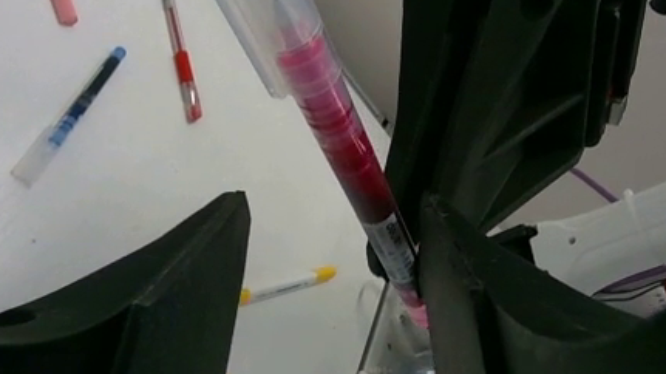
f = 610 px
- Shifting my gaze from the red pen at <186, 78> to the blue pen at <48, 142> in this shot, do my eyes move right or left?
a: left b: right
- a
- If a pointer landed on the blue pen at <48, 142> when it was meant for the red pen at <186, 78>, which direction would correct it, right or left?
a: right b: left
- a
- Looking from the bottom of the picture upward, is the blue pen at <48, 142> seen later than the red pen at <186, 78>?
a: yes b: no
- b
